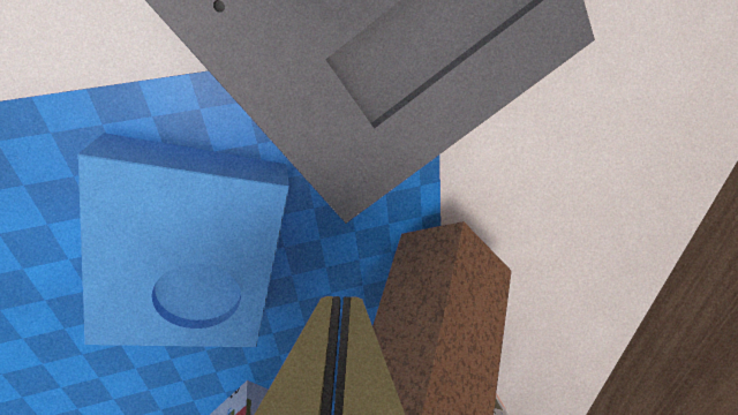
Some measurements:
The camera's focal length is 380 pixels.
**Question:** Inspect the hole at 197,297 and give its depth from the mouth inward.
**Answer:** 0.006 m

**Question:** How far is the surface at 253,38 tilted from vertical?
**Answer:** 90 degrees

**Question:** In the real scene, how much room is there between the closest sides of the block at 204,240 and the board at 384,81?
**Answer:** 0.004 m

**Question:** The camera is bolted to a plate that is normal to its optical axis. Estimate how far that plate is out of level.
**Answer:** 31 degrees

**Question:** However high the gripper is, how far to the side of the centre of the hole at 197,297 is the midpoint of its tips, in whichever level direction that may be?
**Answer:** 0.075 m

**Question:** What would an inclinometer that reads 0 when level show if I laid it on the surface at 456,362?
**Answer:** 48 degrees

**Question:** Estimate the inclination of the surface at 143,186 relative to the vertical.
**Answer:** 90 degrees

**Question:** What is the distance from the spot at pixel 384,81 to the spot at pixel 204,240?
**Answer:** 0.112 m

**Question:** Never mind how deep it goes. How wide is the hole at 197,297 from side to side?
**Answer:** 0.040 m

